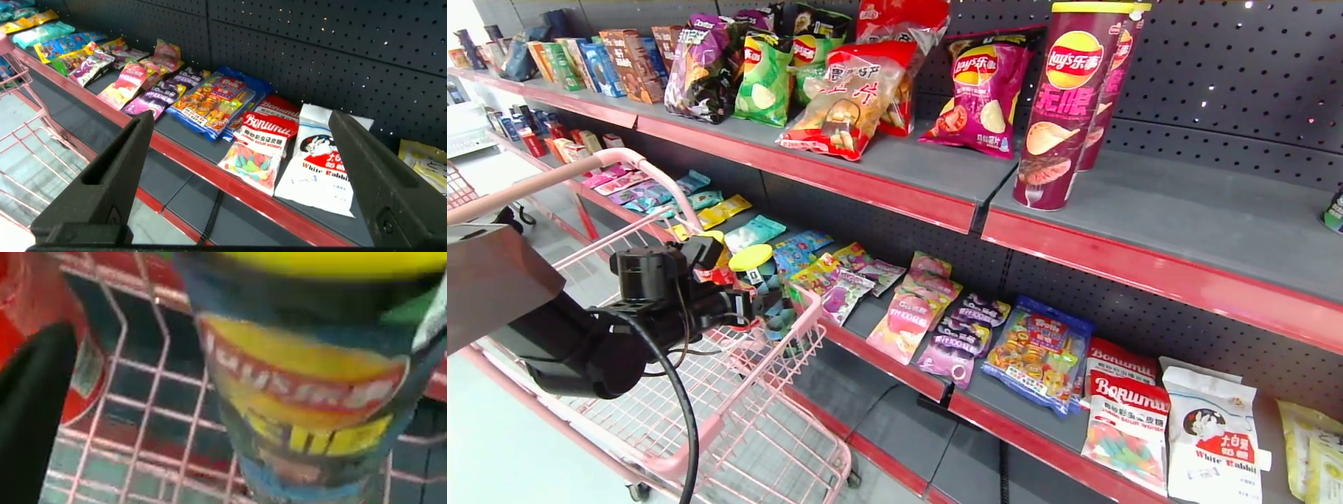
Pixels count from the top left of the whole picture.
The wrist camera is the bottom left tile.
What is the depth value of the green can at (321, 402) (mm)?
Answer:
106mm
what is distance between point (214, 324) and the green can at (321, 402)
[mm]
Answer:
28mm
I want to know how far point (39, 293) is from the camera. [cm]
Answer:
20.4cm
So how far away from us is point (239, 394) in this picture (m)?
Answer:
0.121m
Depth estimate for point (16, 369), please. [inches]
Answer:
4.1in
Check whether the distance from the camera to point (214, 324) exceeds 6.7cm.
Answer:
yes
